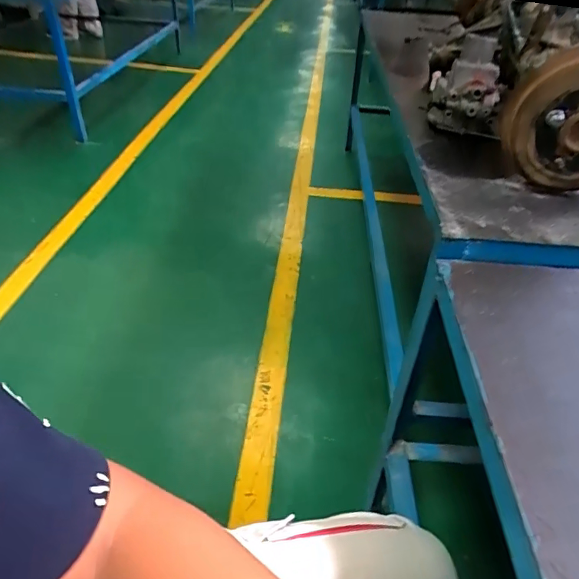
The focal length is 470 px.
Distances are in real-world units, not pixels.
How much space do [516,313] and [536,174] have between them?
0.357 m

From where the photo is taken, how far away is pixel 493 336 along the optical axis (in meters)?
0.560

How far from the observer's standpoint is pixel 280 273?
171.8cm

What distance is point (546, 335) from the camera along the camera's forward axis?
57.7 centimetres

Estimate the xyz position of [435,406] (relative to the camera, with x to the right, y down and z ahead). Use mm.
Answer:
(322, 258, 1041)

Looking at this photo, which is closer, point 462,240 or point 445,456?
point 462,240

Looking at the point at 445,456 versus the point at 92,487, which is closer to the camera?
the point at 92,487

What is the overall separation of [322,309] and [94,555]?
1.545 meters

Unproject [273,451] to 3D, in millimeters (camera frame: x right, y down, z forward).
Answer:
(-39, 407, 1184)

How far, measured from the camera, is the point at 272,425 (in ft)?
4.167

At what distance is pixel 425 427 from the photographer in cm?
103.9

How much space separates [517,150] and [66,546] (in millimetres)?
854

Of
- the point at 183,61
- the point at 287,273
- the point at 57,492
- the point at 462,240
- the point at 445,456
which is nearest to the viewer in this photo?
the point at 57,492

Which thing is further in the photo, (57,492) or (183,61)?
(183,61)

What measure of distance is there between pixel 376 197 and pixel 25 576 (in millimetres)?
2017

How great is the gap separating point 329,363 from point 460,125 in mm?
928

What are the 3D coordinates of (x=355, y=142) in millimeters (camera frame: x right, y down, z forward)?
(329, -733, 2360)

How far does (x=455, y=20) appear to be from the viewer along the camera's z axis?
5.605ft

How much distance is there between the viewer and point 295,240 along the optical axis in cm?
189.6

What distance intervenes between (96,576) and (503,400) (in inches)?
15.71

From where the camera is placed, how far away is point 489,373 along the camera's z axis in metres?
0.511

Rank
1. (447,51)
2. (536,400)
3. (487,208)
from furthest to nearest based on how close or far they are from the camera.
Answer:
1. (447,51)
2. (487,208)
3. (536,400)

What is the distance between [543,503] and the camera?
0.401 m
